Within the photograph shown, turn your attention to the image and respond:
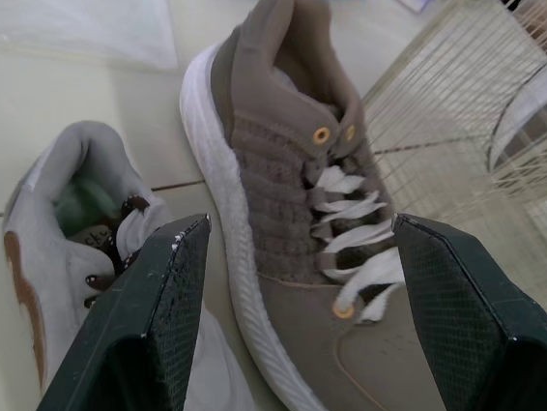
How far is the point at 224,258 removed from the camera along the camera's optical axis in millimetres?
207

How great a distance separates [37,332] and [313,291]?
0.343ft

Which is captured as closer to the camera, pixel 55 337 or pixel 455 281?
pixel 455 281

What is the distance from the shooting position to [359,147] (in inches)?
7.91

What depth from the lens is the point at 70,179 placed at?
147mm

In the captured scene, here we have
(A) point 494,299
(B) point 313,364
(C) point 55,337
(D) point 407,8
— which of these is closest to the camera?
(A) point 494,299

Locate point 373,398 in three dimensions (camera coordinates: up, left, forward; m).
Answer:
(-0.078, -0.041, 0.155)

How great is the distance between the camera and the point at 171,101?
0.25m

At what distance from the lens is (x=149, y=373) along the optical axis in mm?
61

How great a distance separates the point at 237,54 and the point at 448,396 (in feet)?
0.56

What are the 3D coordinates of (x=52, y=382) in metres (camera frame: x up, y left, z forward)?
(-0.026, 0.032, 0.055)

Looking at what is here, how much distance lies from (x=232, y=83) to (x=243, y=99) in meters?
0.01

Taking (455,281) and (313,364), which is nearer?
(455,281)

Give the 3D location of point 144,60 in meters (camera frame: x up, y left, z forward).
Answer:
(0.100, 0.088, 0.257)

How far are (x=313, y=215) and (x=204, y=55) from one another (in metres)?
0.12

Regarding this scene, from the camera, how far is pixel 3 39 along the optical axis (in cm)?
21.9

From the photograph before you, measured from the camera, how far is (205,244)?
9.7 centimetres

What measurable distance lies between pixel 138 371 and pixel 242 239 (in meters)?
0.13

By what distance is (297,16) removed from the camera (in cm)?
19.3

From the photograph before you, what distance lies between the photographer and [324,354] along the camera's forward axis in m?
0.16

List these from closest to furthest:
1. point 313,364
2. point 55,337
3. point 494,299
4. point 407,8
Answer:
point 494,299 → point 55,337 → point 313,364 → point 407,8

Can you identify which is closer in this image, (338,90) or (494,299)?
(494,299)
